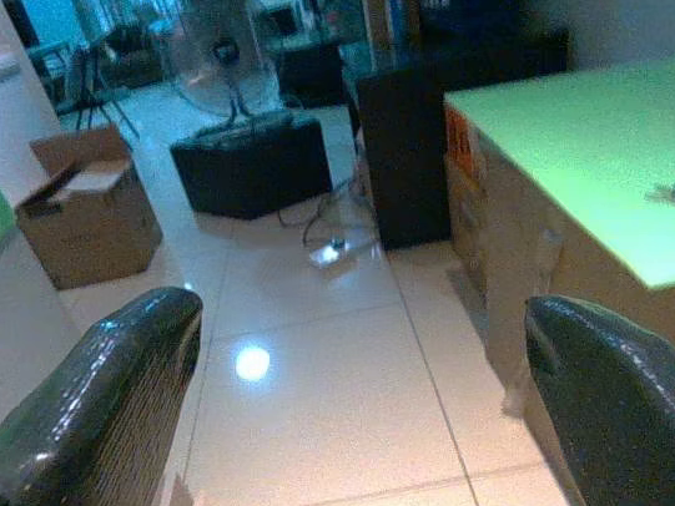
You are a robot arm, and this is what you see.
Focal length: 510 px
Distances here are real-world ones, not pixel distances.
1. Between point <381, 49> and point <497, 345>, what's the distance?
about 860 mm
2. Between point <174, 325> and point <592, 217>, what's the distance?
about 521 mm
3. Between point <534, 479> and point <104, 443>, what's the distance?
about 930 mm
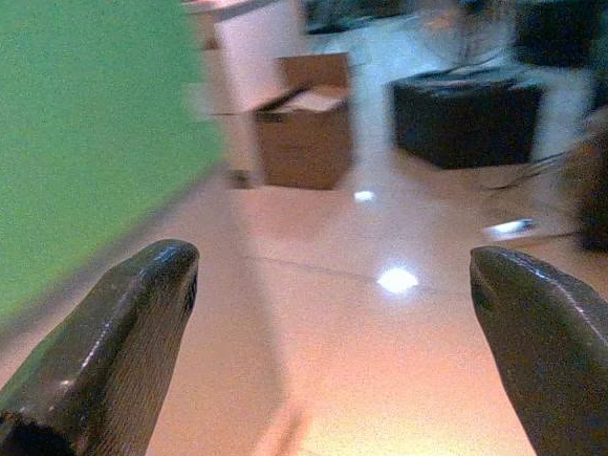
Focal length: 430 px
4. Between point <164, 337> and point <194, 279>, what's the distance?
about 22 mm
5. Between point <592, 345> and point <129, 405>, what's the distance?
about 72 mm
6. Between point <537, 356> and point <164, 323>, what's the distance?
about 67 mm
